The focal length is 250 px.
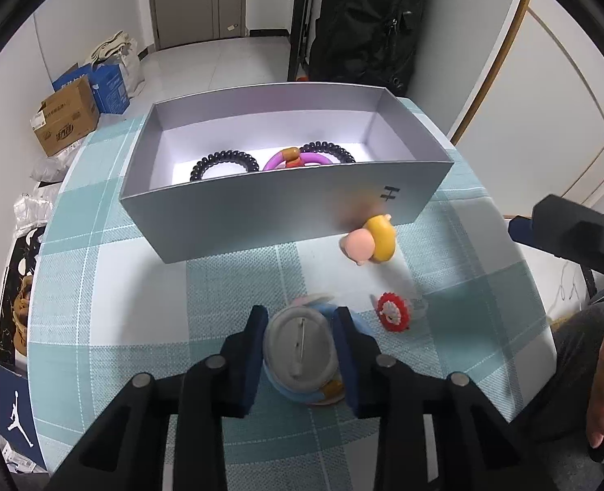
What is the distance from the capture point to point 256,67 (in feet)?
4.00

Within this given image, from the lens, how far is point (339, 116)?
0.19 meters

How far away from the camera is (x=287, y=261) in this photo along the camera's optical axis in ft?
0.50

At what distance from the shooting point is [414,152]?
0.16 m

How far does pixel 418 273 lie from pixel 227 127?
17.5cm

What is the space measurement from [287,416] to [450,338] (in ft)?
0.36

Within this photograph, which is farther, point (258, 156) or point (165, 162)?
point (258, 156)

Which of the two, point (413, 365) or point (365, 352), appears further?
point (413, 365)

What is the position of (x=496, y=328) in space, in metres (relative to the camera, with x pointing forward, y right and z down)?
(0.138, 0.146, 0.060)

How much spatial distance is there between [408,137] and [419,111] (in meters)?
0.18

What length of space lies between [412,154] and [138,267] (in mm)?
203

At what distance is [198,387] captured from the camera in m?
0.06

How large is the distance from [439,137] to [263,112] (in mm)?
214

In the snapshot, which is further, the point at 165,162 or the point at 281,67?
the point at 281,67

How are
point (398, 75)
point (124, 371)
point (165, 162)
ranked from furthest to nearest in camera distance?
point (398, 75), point (165, 162), point (124, 371)

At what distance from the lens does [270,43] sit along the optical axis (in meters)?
1.54

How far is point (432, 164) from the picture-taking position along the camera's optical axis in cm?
12.2

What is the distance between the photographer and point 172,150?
17.0cm

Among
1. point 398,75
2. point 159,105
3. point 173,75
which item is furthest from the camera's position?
point 173,75

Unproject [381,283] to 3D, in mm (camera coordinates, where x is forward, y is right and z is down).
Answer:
(149, 49, 23)

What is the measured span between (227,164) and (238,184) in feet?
0.31

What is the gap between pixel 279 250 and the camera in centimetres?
15.4

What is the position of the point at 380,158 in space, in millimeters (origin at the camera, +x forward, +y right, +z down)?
(200, 68, -76)
